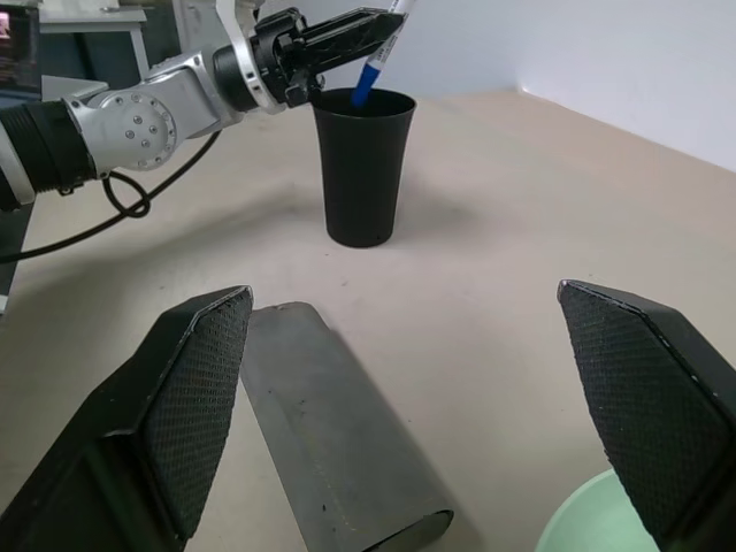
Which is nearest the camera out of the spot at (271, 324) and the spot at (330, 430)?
The spot at (330, 430).
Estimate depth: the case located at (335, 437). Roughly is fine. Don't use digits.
Two hundred nine millimetres.
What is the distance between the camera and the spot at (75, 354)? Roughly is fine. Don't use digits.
Two hundred seventy-eight millimetres.
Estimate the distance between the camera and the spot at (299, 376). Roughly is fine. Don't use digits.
Two hundred thirty-eight millimetres.
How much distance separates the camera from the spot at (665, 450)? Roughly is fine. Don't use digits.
Sixty-seven millimetres.
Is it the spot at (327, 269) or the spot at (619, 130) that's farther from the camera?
The spot at (619, 130).
